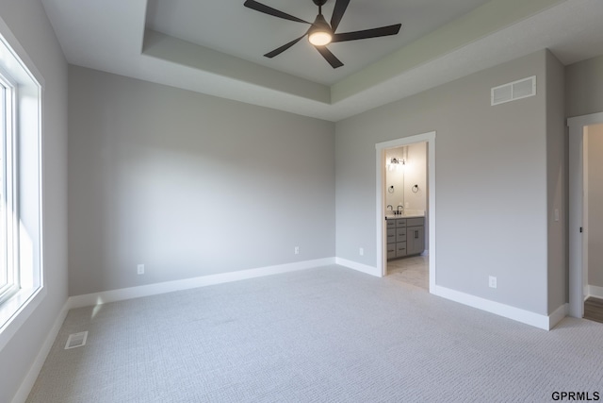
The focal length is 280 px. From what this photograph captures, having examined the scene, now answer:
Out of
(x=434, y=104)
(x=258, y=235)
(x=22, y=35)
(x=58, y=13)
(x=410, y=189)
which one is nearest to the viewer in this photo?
(x=22, y=35)

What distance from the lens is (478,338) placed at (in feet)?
8.16

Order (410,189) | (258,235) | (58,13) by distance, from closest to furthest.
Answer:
(58,13) → (258,235) → (410,189)

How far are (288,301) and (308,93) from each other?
2885mm

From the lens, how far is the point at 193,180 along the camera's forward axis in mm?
3842

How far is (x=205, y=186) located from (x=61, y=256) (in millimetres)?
1727

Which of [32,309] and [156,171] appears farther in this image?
[156,171]

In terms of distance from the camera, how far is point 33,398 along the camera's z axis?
1.75 metres

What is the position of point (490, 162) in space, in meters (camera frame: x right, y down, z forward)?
(2.07, -0.42, 3.06)

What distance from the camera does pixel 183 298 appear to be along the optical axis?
3.45 m

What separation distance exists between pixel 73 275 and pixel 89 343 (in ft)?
3.70

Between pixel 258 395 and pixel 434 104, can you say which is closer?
pixel 258 395

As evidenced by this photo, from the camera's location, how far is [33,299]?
1928mm

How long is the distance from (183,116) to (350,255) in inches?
136

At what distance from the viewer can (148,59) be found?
298cm

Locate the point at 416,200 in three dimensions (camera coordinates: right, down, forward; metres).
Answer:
(2.61, -0.02, 6.32)

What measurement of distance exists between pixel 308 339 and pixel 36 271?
2.21 meters

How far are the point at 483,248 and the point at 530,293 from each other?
1.88ft

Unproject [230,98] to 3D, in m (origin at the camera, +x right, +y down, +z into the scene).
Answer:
(-1.05, -1.51, 4.11)

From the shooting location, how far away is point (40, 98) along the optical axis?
2.12m

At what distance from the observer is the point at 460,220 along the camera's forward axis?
3.36 metres

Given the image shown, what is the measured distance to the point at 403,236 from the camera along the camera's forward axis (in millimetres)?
5570

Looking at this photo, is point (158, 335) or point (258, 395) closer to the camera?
point (258, 395)
